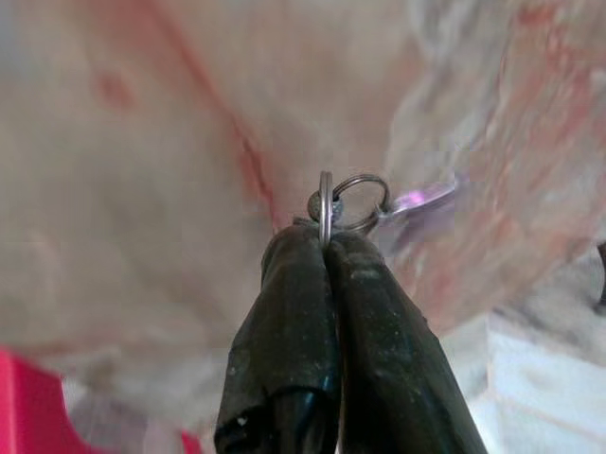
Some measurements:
camera-to-point at (x=408, y=301) distance: 0.066 meters
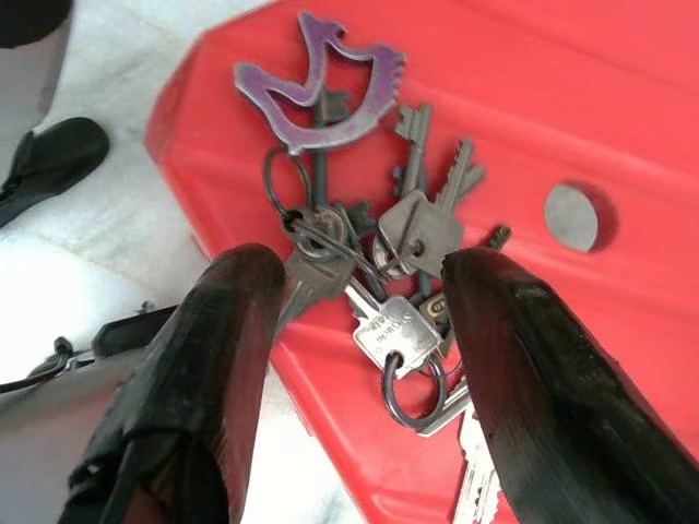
camera-to-purple bird-shaped key fob at (x=322, y=94) distance: 0.142 meters
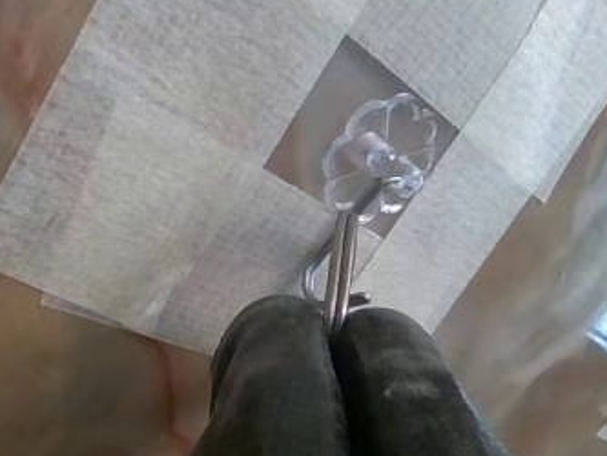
camera-to-point at (x=396, y=338) distance: 0.097 meters
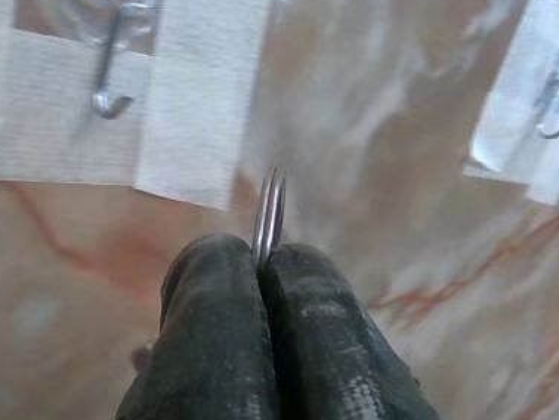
camera-to-hook at (x=111, y=46) distance: 0.136 meters
